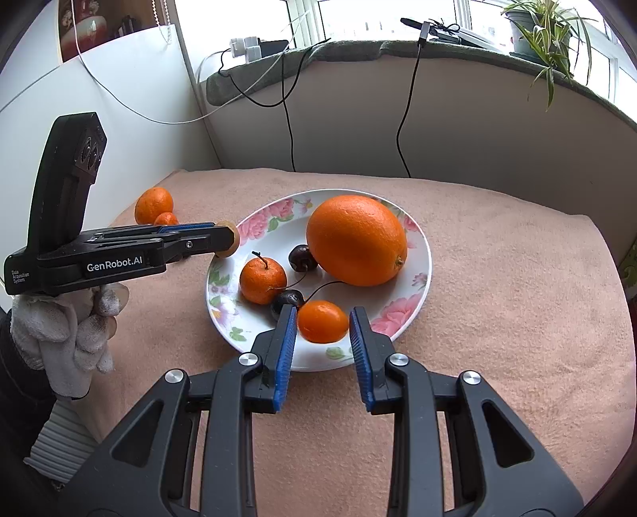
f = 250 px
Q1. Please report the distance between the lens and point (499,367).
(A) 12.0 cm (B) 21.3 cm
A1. A

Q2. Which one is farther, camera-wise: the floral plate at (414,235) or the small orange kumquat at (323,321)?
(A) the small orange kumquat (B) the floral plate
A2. B

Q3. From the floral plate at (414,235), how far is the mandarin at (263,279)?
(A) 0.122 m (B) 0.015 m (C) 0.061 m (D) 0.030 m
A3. A

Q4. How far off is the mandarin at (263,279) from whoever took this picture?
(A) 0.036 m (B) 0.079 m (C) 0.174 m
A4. C

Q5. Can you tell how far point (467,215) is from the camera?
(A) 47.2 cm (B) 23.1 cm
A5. B

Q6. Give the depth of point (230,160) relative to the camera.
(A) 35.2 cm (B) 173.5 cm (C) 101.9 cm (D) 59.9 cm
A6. D

